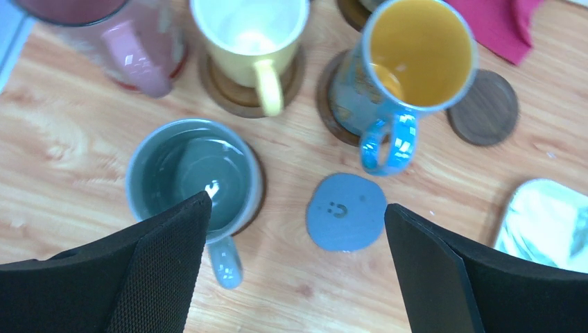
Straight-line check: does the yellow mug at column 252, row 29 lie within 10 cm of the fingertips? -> No
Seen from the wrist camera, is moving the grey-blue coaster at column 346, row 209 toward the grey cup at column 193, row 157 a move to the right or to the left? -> left
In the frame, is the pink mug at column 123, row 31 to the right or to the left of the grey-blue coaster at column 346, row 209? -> left
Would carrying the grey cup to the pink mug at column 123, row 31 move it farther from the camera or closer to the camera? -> closer
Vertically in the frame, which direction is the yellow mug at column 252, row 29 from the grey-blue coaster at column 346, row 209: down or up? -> up
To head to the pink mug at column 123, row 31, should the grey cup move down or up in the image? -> up
